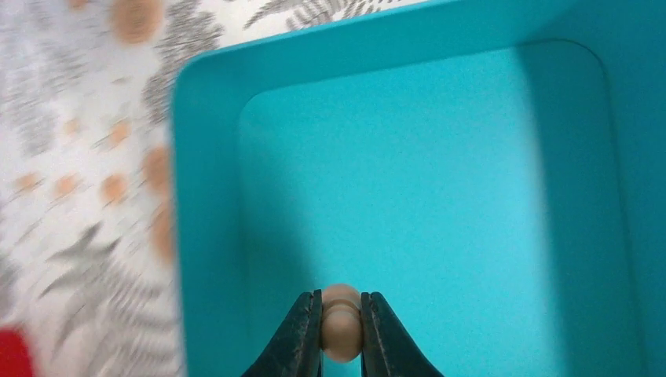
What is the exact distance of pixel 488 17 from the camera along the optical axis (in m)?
0.13

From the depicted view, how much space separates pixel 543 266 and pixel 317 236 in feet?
0.36

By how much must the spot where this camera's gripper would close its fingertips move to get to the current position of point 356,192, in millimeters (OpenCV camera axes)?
(10, -32, 82)

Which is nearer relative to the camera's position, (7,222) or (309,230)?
(309,230)

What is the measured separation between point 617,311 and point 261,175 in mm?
181

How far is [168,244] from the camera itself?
208 mm

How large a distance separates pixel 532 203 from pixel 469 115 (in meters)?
0.05

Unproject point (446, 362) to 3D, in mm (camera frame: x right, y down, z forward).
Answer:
(54, 84, 163)

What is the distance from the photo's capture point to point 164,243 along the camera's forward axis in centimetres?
20.9

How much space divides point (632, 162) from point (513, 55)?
0.07 m

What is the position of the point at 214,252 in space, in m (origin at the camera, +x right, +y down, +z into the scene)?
(-0.059, 0.032, 0.166)

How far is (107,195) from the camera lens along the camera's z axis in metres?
0.22

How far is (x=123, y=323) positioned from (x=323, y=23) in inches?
8.70

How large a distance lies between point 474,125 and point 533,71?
36mm

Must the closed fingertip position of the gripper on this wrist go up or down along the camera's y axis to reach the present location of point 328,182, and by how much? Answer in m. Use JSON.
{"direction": "up", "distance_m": 0.037}

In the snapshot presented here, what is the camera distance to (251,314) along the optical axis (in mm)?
191

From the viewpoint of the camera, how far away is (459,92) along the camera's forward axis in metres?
0.17

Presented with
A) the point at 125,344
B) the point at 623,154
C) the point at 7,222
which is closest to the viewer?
the point at 623,154

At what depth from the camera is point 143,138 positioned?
0.22m

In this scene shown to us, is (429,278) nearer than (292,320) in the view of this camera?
No

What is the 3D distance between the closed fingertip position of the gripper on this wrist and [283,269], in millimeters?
97

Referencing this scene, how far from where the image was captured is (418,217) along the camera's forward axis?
0.553 ft

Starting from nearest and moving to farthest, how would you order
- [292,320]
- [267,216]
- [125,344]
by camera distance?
[292,320]
[267,216]
[125,344]

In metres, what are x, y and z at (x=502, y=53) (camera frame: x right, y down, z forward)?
(0.080, -0.064, 0.162)

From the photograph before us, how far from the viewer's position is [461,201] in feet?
0.54

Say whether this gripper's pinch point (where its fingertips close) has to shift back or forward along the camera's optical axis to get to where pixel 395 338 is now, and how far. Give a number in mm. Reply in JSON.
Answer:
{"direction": "back", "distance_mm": 30}

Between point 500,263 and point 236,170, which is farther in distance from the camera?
point 236,170
